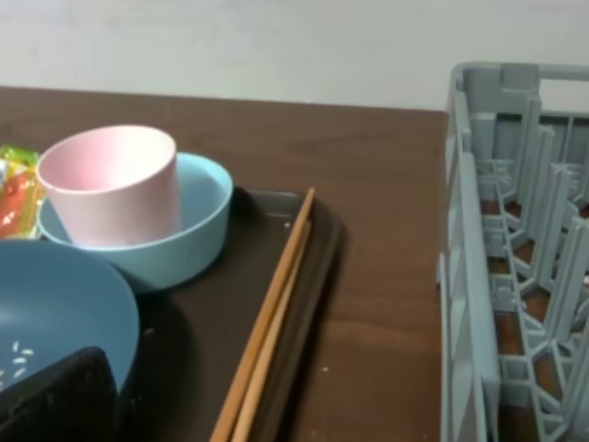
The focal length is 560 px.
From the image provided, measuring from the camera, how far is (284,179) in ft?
1.622

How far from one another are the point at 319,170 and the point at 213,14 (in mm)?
229

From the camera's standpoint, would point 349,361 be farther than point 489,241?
No

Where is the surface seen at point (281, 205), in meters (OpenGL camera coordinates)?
(-0.008, 0.012, -0.444)

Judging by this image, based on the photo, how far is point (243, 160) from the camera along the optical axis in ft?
1.727

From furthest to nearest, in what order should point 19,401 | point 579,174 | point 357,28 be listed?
1. point 357,28
2. point 579,174
3. point 19,401

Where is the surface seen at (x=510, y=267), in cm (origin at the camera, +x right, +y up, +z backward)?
(13.8, -3.0, -34.5)

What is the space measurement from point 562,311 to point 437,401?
0.265 ft

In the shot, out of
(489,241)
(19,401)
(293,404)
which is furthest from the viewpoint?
(489,241)

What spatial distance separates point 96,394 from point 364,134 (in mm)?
486

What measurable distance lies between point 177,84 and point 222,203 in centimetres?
33.4

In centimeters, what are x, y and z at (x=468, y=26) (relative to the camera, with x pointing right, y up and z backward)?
(17.7, 19.7, -54.2)

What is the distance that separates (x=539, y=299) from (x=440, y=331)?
0.212 ft

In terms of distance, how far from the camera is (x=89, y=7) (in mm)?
637

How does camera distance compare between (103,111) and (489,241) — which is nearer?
(489,241)

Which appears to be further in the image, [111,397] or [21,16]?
[21,16]

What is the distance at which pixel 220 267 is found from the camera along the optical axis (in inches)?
15.47

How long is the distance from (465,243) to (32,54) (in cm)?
62.0

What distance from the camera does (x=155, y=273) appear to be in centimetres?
35.6

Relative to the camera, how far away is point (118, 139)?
36.8 cm

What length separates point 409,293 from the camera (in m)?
0.360

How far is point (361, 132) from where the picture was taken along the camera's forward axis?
1.848 feet

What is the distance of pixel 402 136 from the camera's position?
551mm
